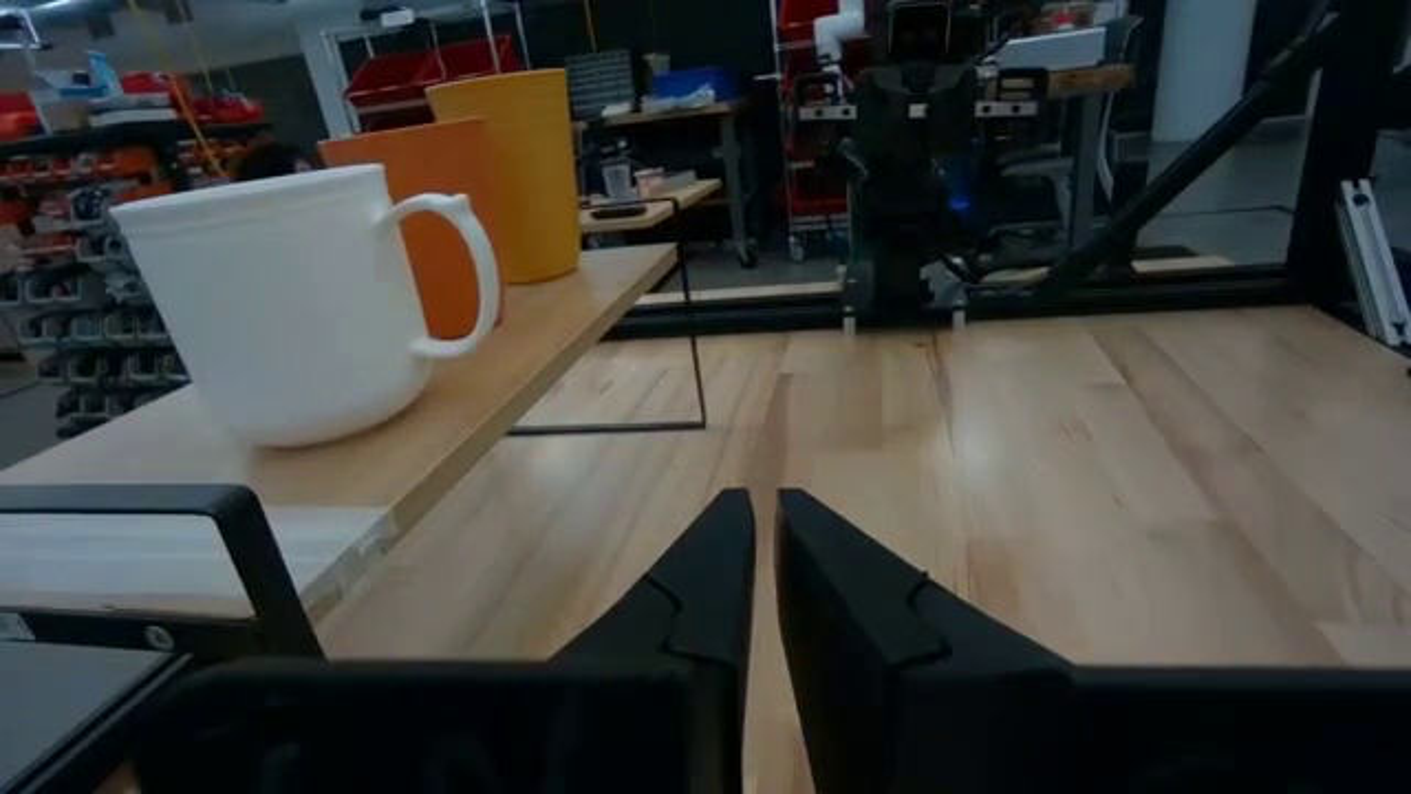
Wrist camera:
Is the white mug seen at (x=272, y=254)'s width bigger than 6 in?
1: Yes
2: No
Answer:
2
